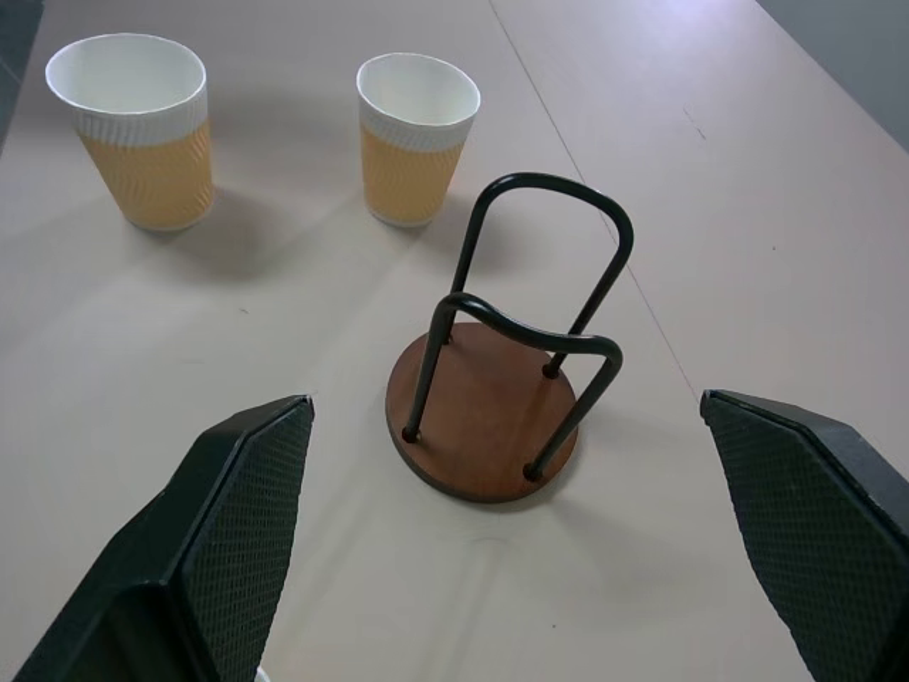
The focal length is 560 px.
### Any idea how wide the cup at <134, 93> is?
68 millimeters.

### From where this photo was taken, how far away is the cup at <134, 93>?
309 millimeters.

